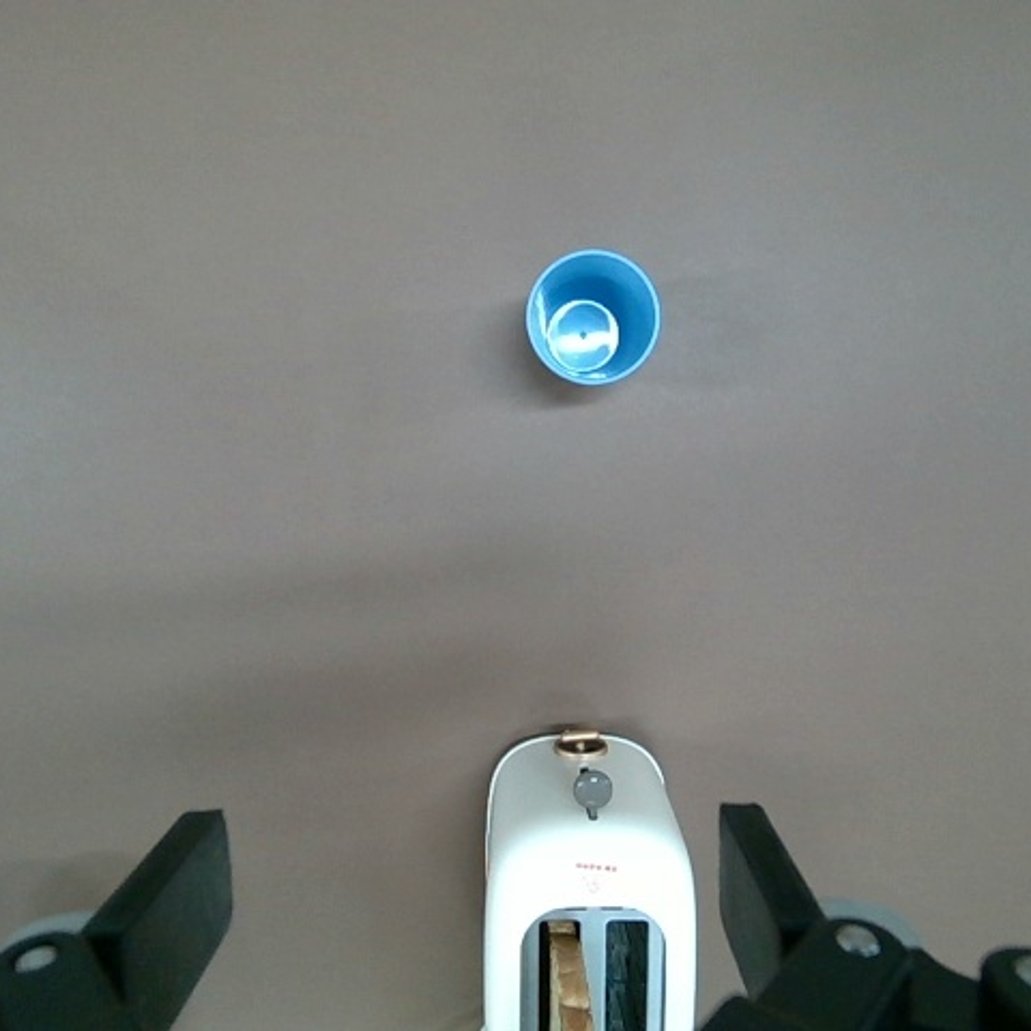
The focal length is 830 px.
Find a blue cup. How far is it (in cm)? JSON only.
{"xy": [593, 316], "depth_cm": 59.1}
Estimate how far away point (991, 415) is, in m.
0.624
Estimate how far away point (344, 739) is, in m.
0.659
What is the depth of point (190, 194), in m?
0.611
